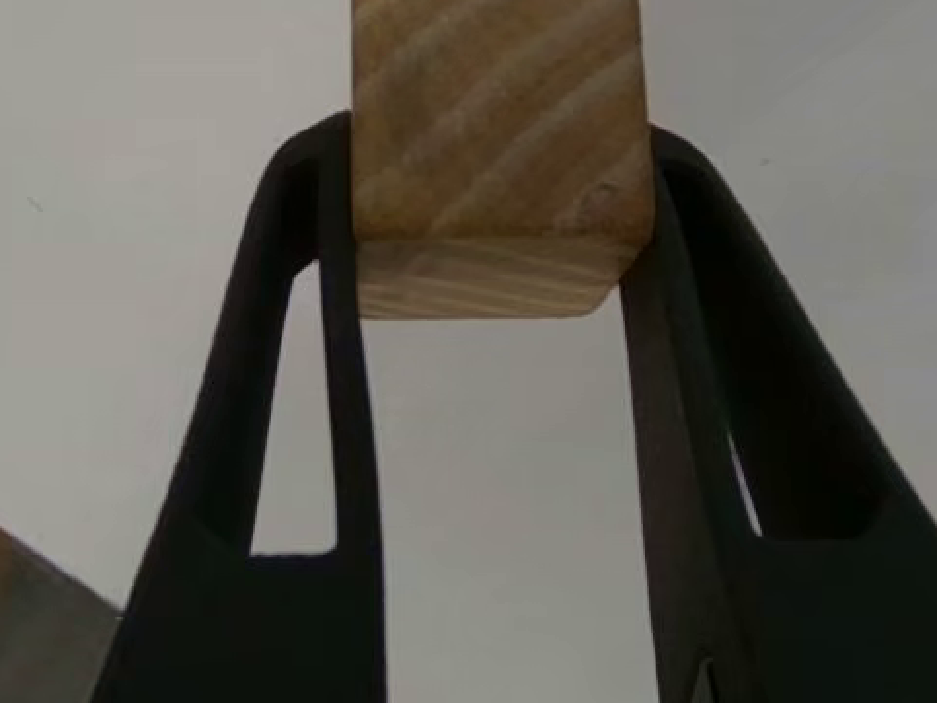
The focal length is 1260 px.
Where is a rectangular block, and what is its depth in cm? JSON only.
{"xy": [499, 82], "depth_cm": 11.0}
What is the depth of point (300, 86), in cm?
33.4
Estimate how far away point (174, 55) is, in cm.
34.1
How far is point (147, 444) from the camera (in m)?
0.42
